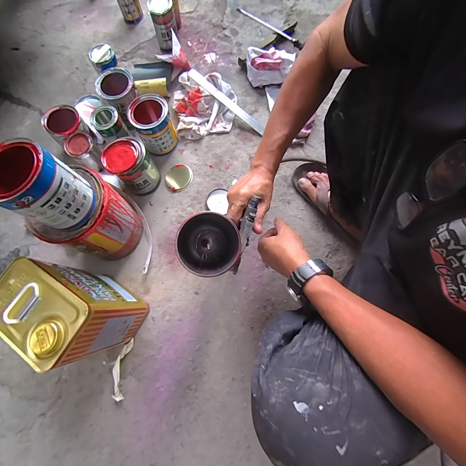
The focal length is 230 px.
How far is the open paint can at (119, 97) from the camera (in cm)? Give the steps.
Opposite edges: (109, 69), (129, 125)
Real size ~ 17.9 cm
Apparent size = sqrt((129 - 109)**2 + (125 - 69)**2) = 59 px
Distance from the camera = focal length * real size / apparent size = 230 * 17.9 / 59 = 69.8 cm
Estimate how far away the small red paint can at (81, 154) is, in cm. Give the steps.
Opposite edges: (65, 139), (103, 169)
Real size ~ 13.8 cm
Apparent size = sqrt((103 - 65)**2 + (169 - 139)**2) = 48 px
Distance from the camera = focal length * real size / apparent size = 230 * 13.8 / 48 = 66.1 cm
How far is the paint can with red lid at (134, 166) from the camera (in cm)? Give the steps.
Opposite edges: (114, 140), (148, 194)
Real size ~ 17.2 cm
Apparent size = sqrt((148 - 114)**2 + (194 - 140)**2) = 64 px
Distance from the camera = focal length * real size / apparent size = 230 * 17.2 / 64 = 61.8 cm
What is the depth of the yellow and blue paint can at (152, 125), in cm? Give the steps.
Opposite edges: (142, 95), (162, 156)
Real size ~ 18.1 cm
Apparent size = sqrt((162 - 142)**2 + (156 - 95)**2) = 64 px
Distance from the camera = focal length * real size / apparent size = 230 * 18.1 / 64 = 65.0 cm
